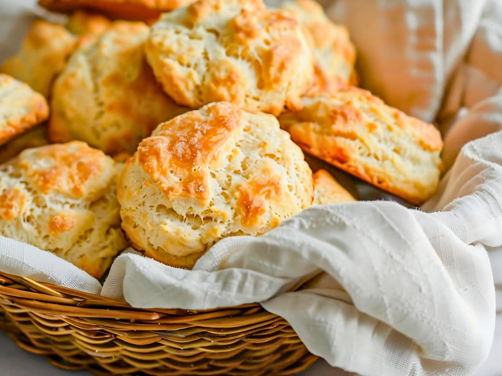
[request] What's the span of the golden brown biscuit at 210,182 along its longest direction?
[reply] approx. 2.6 in
[request] distance camera the golden brown biscuit at 210,182
[reply] approx. 12.5 in
